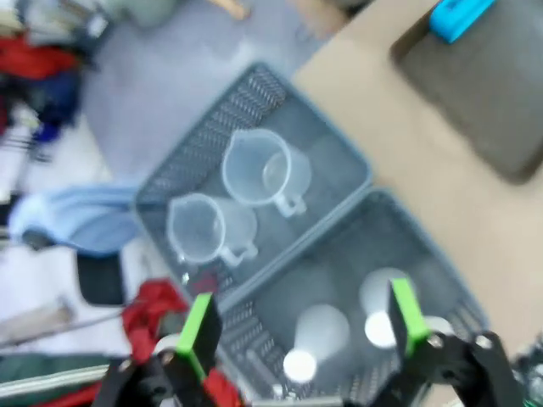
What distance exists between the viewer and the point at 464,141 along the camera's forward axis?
38.8 centimetres

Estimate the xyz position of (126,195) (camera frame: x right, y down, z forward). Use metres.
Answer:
(-0.697, -0.063, 1.347)

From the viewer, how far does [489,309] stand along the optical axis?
36.9 cm

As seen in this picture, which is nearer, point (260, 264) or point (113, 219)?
point (260, 264)

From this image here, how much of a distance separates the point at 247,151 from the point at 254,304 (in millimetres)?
253

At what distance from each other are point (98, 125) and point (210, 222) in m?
2.101

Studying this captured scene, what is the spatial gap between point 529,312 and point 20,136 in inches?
143.82

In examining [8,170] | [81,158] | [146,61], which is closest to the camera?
[146,61]

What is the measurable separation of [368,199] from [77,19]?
8.520 feet

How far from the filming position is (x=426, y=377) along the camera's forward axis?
0.289 ft

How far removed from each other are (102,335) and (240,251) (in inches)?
82.70

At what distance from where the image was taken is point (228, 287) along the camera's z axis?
19.17 inches

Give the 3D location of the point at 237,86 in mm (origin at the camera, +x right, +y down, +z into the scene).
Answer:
(-50, -167, 399)

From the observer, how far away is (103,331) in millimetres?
1901

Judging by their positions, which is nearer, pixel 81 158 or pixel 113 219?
pixel 113 219

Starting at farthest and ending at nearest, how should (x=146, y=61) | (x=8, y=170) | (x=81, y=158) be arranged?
1. (x=8, y=170)
2. (x=81, y=158)
3. (x=146, y=61)

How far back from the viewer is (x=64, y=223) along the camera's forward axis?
3.613 feet

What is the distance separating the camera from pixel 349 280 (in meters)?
0.448

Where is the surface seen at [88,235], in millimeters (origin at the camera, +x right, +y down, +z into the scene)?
(-823, 118, 1196)

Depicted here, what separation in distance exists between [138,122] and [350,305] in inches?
74.37

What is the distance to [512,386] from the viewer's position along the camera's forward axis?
0.063 meters

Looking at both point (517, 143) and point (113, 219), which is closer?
point (517, 143)

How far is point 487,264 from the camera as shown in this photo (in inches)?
14.71
